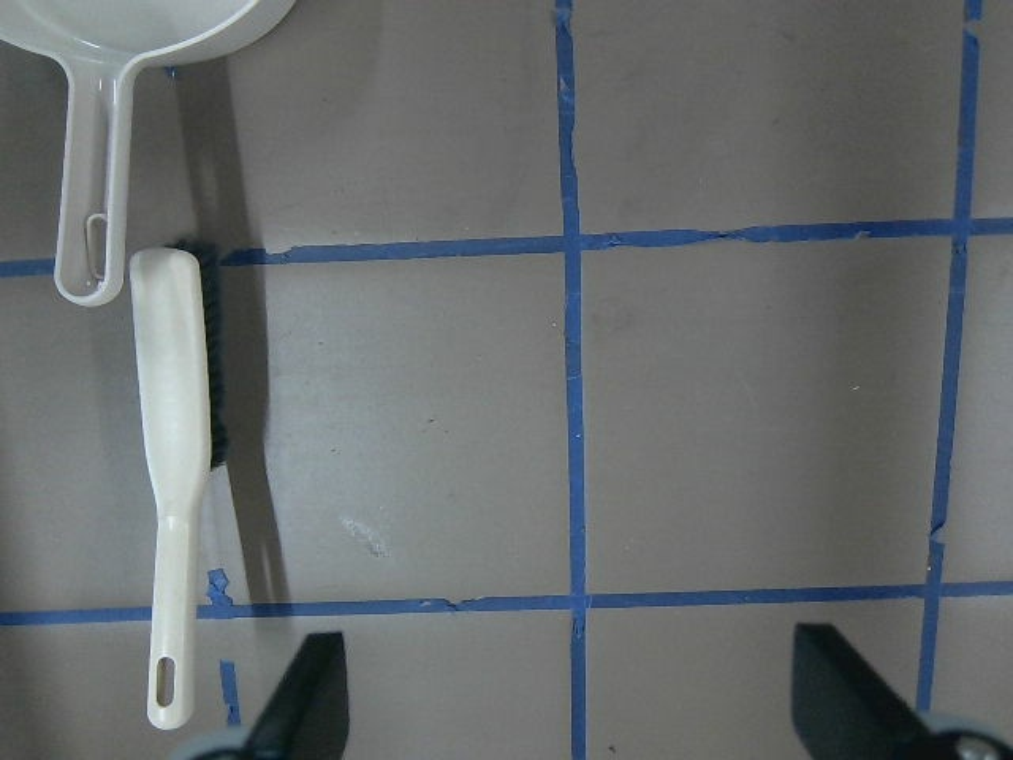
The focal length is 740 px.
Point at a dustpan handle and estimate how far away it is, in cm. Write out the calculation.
Location: (100, 102)
Opposite edges: (64, 182), (127, 185)
Size in the image = sqrt((127 - 64)^2 + (185 - 182)^2) = 63 px
True size: about 3.1 cm
Distance from the camera = focal length * true size / size in the image = 740 * 3.1 / 63 = 36.4 cm
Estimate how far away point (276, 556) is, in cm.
49.9
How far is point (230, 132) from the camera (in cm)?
44.7
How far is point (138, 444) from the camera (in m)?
0.486
